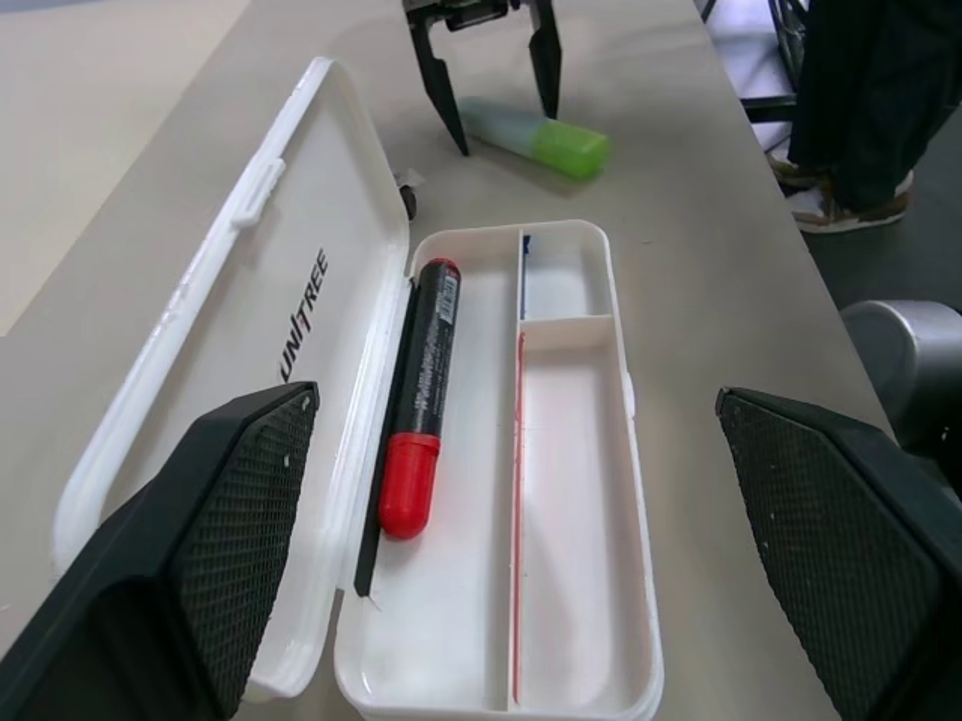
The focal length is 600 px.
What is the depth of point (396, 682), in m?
0.159
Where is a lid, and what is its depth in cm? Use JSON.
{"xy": [292, 292], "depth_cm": 17.4}
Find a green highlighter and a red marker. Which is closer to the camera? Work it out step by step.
Green highlighter: at (576, 150), depth ≈ 29.1 cm
Red marker: at (415, 439), depth ≈ 19.1 cm
Comparison: 19.1 < 29.1
Closer: red marker
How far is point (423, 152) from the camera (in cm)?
33.6
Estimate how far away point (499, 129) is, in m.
0.323
